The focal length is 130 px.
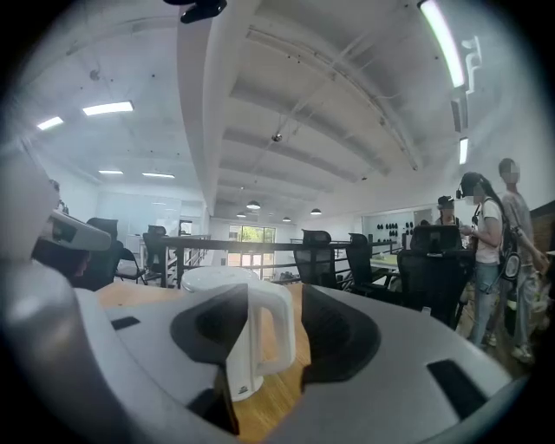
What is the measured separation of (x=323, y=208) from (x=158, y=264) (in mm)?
6516

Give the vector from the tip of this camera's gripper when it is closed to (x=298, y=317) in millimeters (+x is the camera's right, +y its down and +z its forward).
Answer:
(94, 346, 345)

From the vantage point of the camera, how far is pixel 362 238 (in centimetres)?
148.6

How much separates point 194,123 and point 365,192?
5904 millimetres

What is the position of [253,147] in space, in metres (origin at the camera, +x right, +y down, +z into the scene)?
(-0.711, -2.167, 3.649)

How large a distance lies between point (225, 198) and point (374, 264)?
6266 millimetres

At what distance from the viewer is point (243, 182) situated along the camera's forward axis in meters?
5.719

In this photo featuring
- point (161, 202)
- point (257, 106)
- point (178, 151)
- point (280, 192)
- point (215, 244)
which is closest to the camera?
point (215, 244)

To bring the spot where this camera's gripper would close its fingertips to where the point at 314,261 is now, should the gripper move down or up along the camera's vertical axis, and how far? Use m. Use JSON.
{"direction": "down", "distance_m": 0.349}

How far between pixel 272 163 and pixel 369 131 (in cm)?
318.8

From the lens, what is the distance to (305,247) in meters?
1.191

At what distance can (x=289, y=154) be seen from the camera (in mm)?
3818

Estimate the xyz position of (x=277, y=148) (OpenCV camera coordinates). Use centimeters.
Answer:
(-0.1, -211.3, 363.8)

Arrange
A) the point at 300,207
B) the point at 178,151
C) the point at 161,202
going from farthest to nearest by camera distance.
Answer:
the point at 300,207 → the point at 161,202 → the point at 178,151

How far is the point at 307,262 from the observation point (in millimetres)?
1143

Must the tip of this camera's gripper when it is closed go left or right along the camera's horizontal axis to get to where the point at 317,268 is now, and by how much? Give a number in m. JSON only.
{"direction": "right", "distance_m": 0.394}

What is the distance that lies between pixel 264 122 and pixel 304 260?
10.356ft

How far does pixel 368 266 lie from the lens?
4.589 ft

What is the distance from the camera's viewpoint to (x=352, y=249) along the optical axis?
4.545ft

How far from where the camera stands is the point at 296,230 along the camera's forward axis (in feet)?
23.842

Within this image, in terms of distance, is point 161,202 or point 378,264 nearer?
point 378,264

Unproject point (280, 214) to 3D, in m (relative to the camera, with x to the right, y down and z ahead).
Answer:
(0.185, -0.247, 7.011)

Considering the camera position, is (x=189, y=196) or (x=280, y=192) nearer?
(x=189, y=196)

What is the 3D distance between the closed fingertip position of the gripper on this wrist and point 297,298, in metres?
0.647

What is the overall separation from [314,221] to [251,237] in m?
3.351

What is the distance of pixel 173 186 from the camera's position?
14.591 feet

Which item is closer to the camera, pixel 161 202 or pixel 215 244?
pixel 215 244
